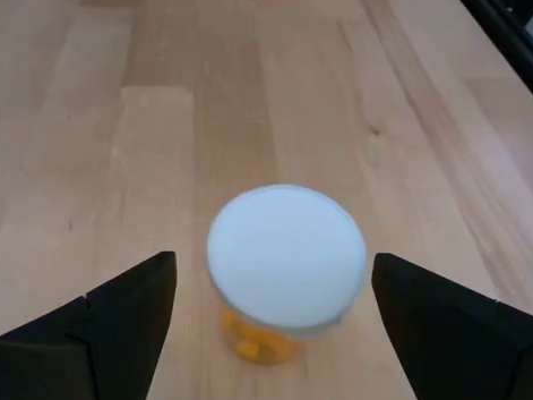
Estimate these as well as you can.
the white cap at x=286, y=247 grasp width = 4 cm
the white cap at x=286, y=247 z distance from camera = 10 cm
